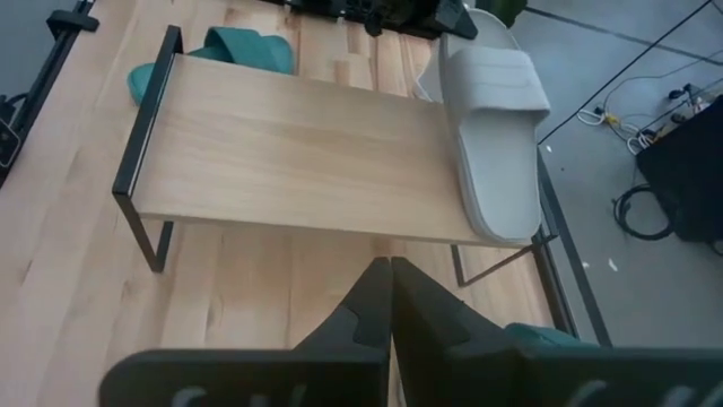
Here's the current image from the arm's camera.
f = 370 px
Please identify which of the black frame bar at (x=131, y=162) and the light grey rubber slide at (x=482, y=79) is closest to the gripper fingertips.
the black frame bar
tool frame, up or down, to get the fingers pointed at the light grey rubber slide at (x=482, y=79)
up
